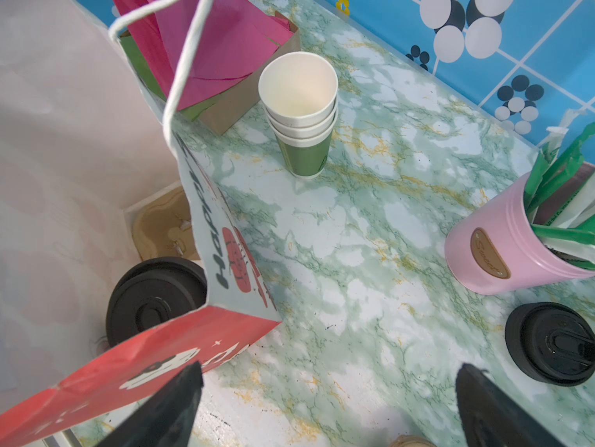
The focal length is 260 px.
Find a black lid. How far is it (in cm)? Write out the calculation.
Position in the image: (550, 338)
Edge pixels: (529, 376), (574, 311)
Size in the image = √((574 − 529)² + (376 − 311)²) = 79 px
Physical size ≈ 9.1 cm
Depth = focal length × physical size / size in the image = 260 × 9.1 / 79 = 29.9 cm
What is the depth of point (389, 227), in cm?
39.1
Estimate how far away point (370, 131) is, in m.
0.45
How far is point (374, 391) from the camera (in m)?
0.32
